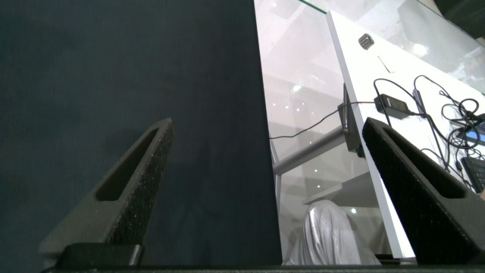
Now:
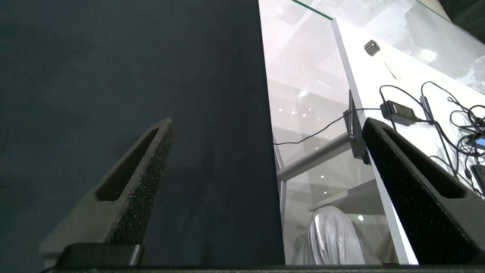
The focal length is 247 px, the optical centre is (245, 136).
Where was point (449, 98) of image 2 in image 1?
[440, 92]
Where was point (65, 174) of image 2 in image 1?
[57, 170]
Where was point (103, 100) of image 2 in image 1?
[95, 94]
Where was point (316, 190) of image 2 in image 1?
[310, 184]
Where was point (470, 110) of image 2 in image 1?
[461, 103]
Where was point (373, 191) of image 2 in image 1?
[367, 184]
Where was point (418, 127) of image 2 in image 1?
[411, 120]
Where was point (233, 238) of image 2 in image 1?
[230, 232]
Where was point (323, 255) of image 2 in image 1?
[318, 248]
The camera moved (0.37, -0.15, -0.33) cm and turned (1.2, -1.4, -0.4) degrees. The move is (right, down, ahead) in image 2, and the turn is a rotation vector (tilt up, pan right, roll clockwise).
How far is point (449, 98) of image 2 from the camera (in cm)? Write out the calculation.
Same point in image 1: (440, 92)
Lens distortion: small
With the camera's turn undone = (440, 92) rotated by (-1.2, 1.4, 0.4) degrees = (450, 98)
Disparity in x = 450 − 449 = 1 px, too small to triangulate
Estimated depth ≈ 101.8 cm
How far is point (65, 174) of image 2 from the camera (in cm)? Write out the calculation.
Same point in image 1: (57, 170)
Lens distortion: small
With the camera's turn undone = (57, 170) rotated by (-1.2, 1.4, 0.4) degrees = (66, 173)
Disparity in x = 66 − 65 = 1 px, too small to triangulate
Estimated depth ≈ 30.5 cm
